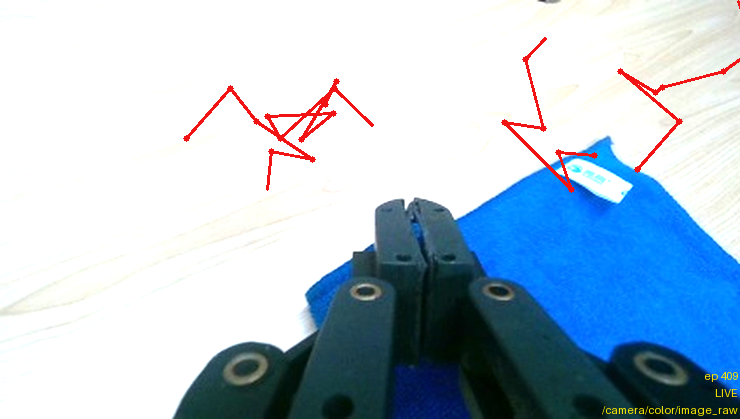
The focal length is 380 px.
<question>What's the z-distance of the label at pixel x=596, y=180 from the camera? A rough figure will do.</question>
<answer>205 mm.</answer>
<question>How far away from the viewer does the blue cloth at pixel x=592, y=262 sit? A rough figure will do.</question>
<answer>189 mm.</answer>
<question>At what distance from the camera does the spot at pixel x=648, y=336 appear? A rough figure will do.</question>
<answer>175 mm.</answer>
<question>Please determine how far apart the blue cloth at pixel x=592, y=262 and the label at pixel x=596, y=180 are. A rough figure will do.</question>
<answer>47 mm.</answer>
